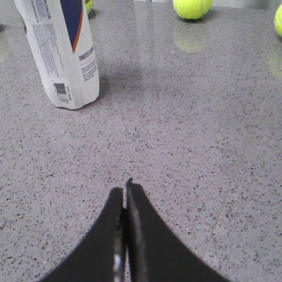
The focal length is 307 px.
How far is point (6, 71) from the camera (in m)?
0.500
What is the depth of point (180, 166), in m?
0.306
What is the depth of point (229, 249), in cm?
23.8
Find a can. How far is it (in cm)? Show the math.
Pixel: (59, 44)
Edges: (30, 48), (90, 34)
Apparent size = sqrt((90 - 30)^2 + (48 - 34)^2) = 62 px
Real size ≈ 6.9 cm
Depth = focal length * real size / apparent size = 307 * 6.9 / 62 = 34.2 cm
